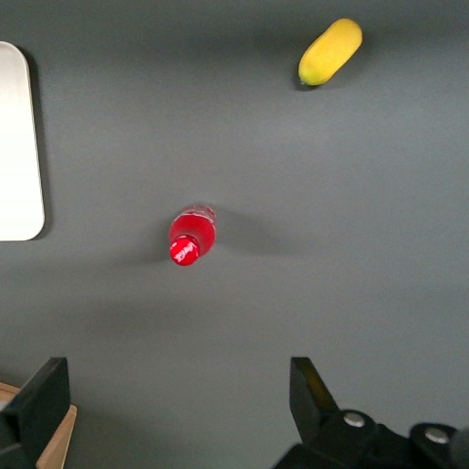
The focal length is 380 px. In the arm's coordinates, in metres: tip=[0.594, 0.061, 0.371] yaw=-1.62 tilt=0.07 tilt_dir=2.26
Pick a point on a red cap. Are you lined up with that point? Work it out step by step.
Red cap: pixel (185, 248)
Going straight down, the gripper lands at: (202, 249)
Gap right in the picture ≈ -0.014 m
Gap up in the picture ≈ 0.005 m
Picture right, in the arm's axes = (cos(yaw), sin(yaw)) = (cos(-1.62), sin(-1.62)) = (-0.049, -0.999)
Picture up, in the arm's axes = (-sin(yaw), cos(yaw)) = (0.999, -0.049)
Move = gap right × picture right + gap up × picture up = -0.014 × (-0.049, -0.999) + 0.005 × (0.999, -0.049) = (0.006, 0.014) m
Target = tip + move = (0.594, 0.061) + (0.006, 0.014) = (0.600, 0.075) m
Distance to move = √(0.006² + 0.014²) = 0.015 m
Lined up (within 0.02 m)? 0.015 < 0.02, so yes
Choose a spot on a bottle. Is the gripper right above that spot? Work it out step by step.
Bottle: pixel (192, 229)
Going straight down, the gripper lands at: (202, 249)
Gap right in the picture ≈ -0.009 m
Gap up in the picture ≈ 0.019 m
Picture right, in the arm's axes = (cos(yaw), sin(yaw)) = (cos(-1.62), sin(-1.62)) = (-0.049, -0.999)
Picture up, in the arm's axes = (-sin(yaw), cos(yaw)) = (0.999, -0.049)
Move = gap right × picture right + gap up × picture up = -0.009 × (-0.049, -0.999) + 0.019 × (0.999, -0.049) = (0.019, 0.008) m
Target = tip + move = (0.594, 0.061) + (0.019, 0.008) = (0.613, 0.069) m
Distance to move = √(0.019² + 0.008²) = 0.021 m
Lined up (within 0.02 m)? 0.021 ≥ 0.02, so no
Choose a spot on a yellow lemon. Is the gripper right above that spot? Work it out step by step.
Yellow lemon: pixel (338, 43)
Going straight down, the gripper lands at: (202, 249)
Gap right in the picture ≈ 0.158 m
Gap up in the picture ≈ 0.217 m
Picture right, in the arm's axes = (cos(yaw), sin(yaw)) = (cos(-1.62), sin(-1.62)) = (-0.049, -0.999)
Picture up, in the arm's axes = (-sin(yaw), cos(yaw)) = (0.999, -0.049)
Move = gap right × picture right + gap up × picture up = 0.158 × (-0.049, -0.999) + 0.217 × (0.999, -0.049) = (0.209, -0.168) m
Target = tip + move = (0.594, 0.061) + (0.209, -0.168) = (0.803, -0.107) m
Distance to move = √(0.209² + (-0.168)²) = 0.268 m
Lined up (within 0.02 m)? 0.268 ≥ 0.02, so no
